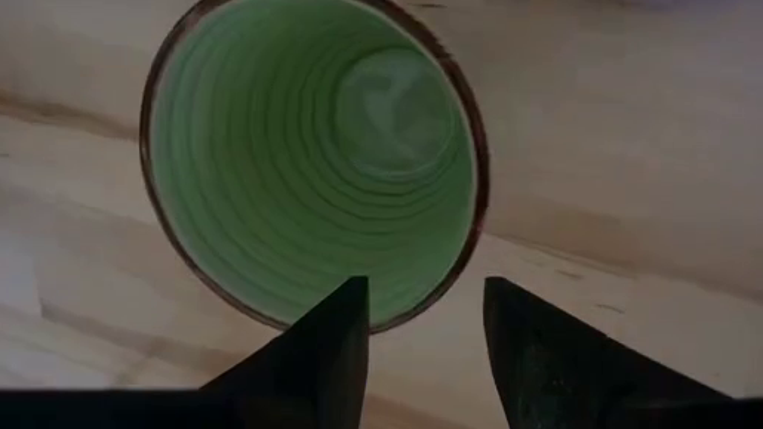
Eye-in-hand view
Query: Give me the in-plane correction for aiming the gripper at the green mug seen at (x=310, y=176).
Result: Jog 4.0 cm to the left and 0.9 cm up.
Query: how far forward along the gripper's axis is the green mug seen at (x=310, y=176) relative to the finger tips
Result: Looks like 7.6 cm.
